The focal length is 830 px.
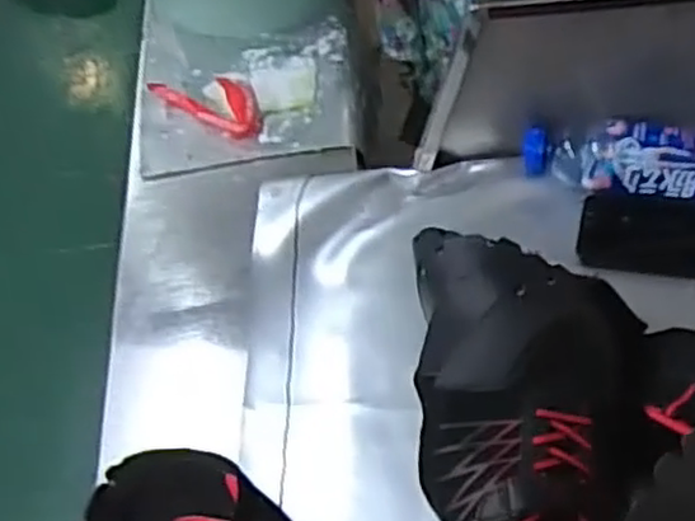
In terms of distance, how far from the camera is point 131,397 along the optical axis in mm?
792

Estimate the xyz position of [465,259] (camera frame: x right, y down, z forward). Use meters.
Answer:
(0.081, 0.000, 0.561)

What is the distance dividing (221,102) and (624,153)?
466 millimetres

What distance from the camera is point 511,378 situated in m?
0.515

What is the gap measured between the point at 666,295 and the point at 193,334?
1.449 feet

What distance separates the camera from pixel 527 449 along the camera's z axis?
0.506 metres

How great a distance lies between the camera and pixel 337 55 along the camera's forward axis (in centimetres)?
102.3

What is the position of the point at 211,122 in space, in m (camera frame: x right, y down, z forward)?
(-0.137, -0.144, 0.986)

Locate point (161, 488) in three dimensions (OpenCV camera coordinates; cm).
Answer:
(-14.3, 18.5, 69.7)

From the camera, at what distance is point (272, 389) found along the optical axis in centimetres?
76.9

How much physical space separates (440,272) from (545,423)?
0.426ft

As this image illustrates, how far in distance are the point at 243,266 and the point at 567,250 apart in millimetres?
320

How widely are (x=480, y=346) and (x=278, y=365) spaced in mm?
295

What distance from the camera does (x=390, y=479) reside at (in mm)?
678

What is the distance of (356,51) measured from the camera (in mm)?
1041

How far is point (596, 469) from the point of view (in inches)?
20.30

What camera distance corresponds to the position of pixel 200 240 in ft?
2.914
